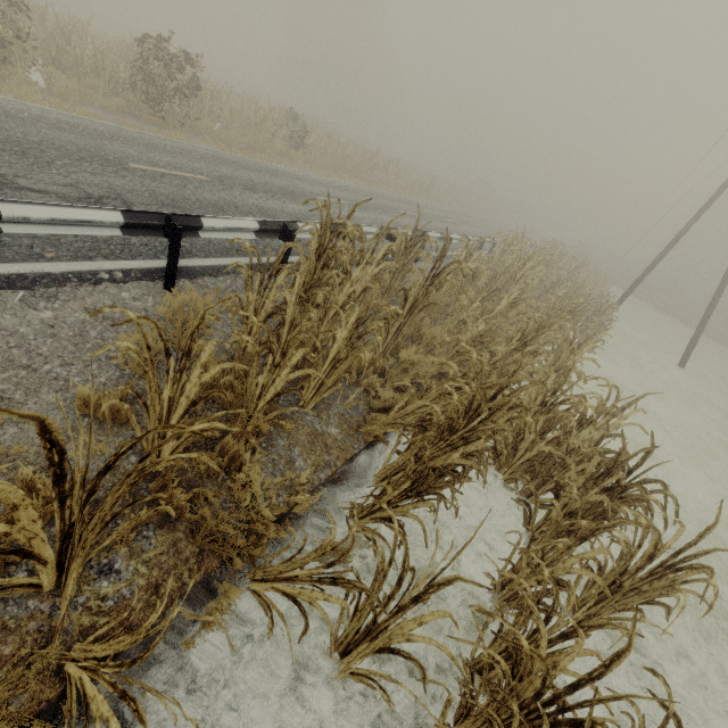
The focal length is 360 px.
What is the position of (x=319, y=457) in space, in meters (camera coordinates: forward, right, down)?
(3.80, -0.47, 0.98)

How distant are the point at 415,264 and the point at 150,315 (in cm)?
838

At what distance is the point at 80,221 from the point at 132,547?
331cm

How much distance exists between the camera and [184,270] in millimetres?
5250

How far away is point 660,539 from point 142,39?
17.3 metres

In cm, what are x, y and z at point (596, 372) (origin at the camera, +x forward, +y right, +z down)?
(1191, 761, 28)

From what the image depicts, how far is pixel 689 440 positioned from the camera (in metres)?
10.4

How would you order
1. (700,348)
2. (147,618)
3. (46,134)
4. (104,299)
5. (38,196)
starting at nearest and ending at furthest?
1. (147,618)
2. (104,299)
3. (38,196)
4. (46,134)
5. (700,348)

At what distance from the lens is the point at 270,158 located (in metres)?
15.2

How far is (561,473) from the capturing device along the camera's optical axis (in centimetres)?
444

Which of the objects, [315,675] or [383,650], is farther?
[315,675]

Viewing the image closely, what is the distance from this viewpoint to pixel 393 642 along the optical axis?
2176 mm

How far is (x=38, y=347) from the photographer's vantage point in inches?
132

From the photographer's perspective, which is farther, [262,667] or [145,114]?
[145,114]

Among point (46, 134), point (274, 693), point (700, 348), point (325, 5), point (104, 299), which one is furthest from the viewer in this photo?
point (325, 5)

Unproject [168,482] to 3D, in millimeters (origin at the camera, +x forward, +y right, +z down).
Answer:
(2549, -1366, 832)

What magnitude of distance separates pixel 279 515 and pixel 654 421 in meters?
11.6
